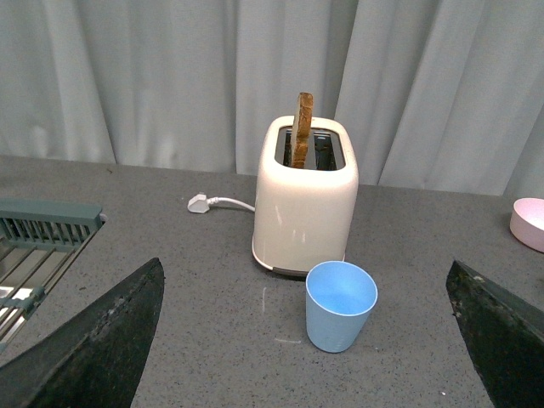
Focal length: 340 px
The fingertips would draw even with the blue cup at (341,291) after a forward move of 23cm.
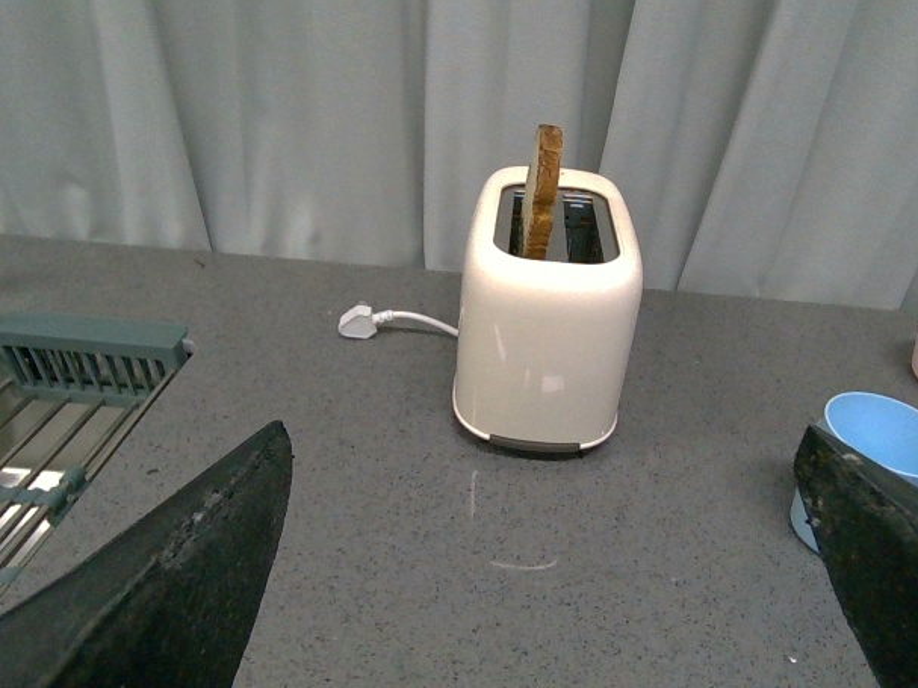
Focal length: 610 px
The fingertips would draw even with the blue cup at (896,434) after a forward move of 25cm.
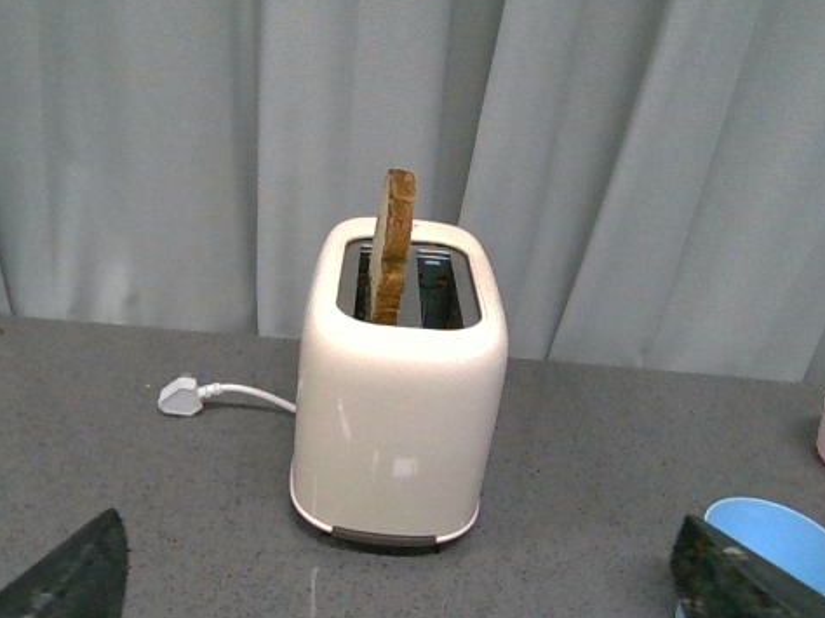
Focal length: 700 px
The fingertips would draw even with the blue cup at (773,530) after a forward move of 25cm.
